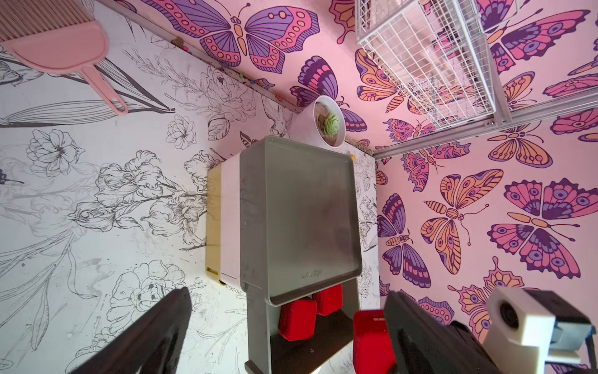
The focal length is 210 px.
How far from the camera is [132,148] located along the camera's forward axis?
1.171 feet

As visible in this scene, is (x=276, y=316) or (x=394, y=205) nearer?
(x=276, y=316)

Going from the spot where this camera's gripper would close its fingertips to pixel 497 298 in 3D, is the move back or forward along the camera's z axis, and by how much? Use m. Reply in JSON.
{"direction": "forward", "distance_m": 0.083}

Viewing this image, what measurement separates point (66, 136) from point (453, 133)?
98.2 cm

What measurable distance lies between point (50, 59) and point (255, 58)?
34.6 cm

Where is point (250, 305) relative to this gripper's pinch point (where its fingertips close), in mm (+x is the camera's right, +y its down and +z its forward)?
(-52, 101, 183)

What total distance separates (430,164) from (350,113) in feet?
1.193

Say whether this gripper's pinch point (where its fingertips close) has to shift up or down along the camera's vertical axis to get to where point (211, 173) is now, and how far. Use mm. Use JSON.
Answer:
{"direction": "up", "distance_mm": 68}

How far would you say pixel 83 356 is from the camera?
0.288m

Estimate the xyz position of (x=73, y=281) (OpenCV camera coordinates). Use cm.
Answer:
(-30.0, 12.8, 29.2)

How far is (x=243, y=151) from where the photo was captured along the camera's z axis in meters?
0.312

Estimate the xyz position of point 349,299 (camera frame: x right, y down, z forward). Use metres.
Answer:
(0.107, 0.194, 0.376)

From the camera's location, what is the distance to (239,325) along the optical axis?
1.403 ft

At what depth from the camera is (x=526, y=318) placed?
153 mm

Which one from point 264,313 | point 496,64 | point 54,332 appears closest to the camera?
point 264,313

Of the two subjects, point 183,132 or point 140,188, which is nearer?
point 140,188

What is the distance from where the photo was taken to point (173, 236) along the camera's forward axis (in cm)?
37.6

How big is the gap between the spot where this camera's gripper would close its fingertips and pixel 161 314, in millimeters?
50

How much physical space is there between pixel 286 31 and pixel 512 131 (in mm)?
706

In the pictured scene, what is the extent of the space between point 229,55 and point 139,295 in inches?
19.04

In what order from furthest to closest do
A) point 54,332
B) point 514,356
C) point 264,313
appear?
point 54,332 → point 264,313 → point 514,356

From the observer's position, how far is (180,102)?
16.39 inches

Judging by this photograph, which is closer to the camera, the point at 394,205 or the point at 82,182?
the point at 82,182

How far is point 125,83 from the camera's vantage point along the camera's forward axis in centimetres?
36.3

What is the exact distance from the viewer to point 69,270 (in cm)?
29.1

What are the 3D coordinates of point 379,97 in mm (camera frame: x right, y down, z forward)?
(259, -231, 601)

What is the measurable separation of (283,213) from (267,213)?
2.9 centimetres
